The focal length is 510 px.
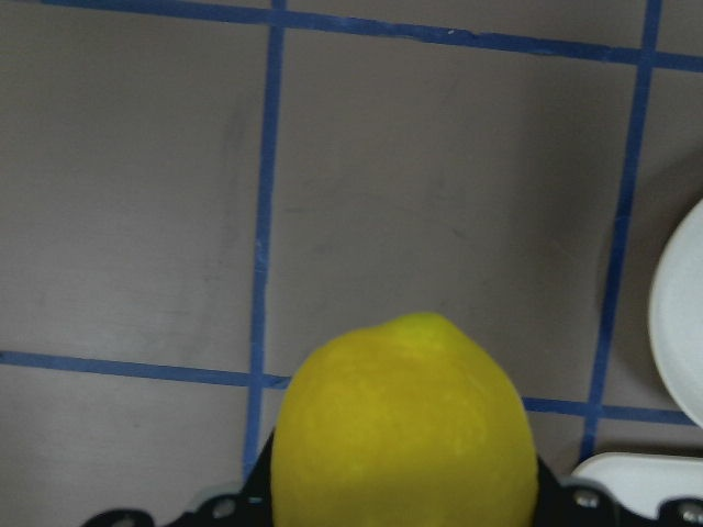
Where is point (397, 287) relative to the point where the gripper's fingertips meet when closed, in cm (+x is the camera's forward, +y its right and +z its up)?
(18.6, 1.8, 4.2)

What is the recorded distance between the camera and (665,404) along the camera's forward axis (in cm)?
35.9

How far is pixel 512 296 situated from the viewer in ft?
1.139

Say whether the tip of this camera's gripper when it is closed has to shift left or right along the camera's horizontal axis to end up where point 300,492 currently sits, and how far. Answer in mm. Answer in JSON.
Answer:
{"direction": "left", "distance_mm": 24}

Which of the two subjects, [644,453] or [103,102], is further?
[644,453]

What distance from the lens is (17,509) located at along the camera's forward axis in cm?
36.8

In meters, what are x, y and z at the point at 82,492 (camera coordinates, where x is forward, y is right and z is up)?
(0.367, -0.195, -0.165)

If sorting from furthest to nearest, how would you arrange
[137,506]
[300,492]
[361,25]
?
[137,506] > [361,25] > [300,492]

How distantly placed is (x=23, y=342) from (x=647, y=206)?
0.432 m

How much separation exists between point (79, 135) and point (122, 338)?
137 mm

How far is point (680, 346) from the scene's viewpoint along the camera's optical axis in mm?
347

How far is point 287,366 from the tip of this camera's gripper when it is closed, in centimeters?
20.2

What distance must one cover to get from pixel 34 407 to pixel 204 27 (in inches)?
11.19

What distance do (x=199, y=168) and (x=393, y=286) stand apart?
5.90 inches

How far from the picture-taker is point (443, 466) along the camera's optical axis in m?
0.125

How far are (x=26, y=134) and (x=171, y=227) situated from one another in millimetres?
110

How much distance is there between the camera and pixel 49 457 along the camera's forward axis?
14.27 inches

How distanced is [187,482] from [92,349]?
11.6cm

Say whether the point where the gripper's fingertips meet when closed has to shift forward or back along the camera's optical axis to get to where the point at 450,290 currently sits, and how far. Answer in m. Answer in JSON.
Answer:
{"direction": "forward", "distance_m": 0.186}

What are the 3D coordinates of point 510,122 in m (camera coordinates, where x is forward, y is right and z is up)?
(0.330, 0.101, 0.091)

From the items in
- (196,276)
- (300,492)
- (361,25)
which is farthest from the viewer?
(196,276)

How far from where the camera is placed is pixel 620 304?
1.142 feet

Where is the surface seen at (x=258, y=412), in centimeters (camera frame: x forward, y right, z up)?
(35.8, -6.7, -10.4)

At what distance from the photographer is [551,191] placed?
337 mm

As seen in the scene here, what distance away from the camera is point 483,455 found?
0.119 m

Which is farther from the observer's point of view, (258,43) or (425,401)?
(258,43)
